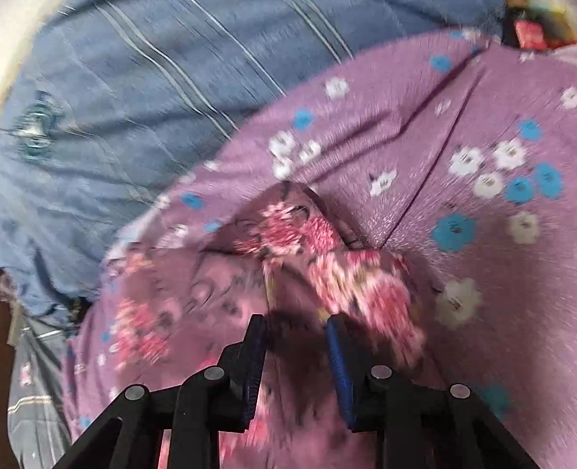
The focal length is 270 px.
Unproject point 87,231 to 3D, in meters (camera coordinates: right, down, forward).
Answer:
(-0.335, -0.011, 0.354)

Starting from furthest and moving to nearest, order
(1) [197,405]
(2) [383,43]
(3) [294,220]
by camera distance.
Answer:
1. (2) [383,43]
2. (3) [294,220]
3. (1) [197,405]

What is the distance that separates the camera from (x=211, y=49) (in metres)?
0.232

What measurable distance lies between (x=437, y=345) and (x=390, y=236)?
6.9cm

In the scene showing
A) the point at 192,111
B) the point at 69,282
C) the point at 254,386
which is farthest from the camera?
the point at 69,282

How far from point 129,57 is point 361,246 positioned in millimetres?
333

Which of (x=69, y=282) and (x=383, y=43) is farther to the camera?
(x=69, y=282)

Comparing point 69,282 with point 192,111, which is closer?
point 192,111

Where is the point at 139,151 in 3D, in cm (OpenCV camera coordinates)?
(-19.1, -10.9, 29.4)

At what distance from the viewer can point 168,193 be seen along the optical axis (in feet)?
0.907

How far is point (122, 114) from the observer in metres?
0.265

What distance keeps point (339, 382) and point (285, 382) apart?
39 millimetres

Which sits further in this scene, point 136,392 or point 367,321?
point 367,321

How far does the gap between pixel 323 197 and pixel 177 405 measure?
0.162 metres

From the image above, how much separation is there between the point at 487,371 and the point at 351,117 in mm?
193

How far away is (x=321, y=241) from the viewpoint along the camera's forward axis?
141 mm

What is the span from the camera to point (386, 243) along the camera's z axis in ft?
0.489

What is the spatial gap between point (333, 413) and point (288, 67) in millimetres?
294

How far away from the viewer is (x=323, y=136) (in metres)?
0.204

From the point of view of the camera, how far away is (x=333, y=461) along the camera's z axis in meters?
0.076

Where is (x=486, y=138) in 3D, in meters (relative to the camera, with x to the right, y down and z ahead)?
(0.134, -0.069, 0.137)

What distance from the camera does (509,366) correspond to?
76 millimetres

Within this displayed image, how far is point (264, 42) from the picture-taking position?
0.229 metres
